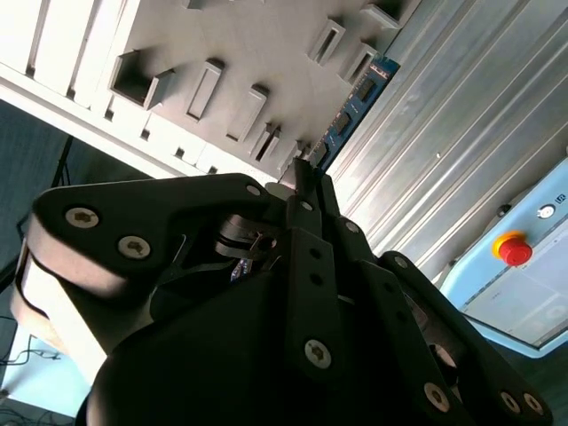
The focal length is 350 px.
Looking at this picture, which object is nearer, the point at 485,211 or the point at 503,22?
the point at 503,22

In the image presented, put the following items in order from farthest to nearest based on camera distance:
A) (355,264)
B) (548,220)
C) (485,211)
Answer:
(485,211) → (548,220) → (355,264)

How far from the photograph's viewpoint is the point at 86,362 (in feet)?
0.230

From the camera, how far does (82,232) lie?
72 millimetres

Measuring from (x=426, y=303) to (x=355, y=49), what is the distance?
0.271m

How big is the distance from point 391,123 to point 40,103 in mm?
357

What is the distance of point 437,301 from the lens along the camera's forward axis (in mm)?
112

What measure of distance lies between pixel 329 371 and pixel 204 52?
319 millimetres

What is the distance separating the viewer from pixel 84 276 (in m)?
0.070

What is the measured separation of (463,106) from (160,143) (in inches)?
12.30

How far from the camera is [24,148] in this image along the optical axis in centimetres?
127.3

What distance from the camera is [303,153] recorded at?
0.350m

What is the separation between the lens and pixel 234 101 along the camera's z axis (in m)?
0.342

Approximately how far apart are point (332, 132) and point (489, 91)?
266 millimetres

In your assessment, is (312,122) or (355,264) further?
(312,122)

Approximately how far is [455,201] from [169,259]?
39.0cm

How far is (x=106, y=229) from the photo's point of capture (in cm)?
7.6

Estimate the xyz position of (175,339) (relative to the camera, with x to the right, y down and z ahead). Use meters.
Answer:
(-0.019, 0.023, 0.063)

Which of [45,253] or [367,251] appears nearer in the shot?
[45,253]

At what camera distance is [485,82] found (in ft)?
1.099

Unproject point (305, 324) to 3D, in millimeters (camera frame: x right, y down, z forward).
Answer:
(5, 23, 72)

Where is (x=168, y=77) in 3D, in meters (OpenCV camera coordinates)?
(-0.106, -0.123, 0.324)

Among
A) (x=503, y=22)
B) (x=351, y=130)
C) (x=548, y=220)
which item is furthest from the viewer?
(x=548, y=220)
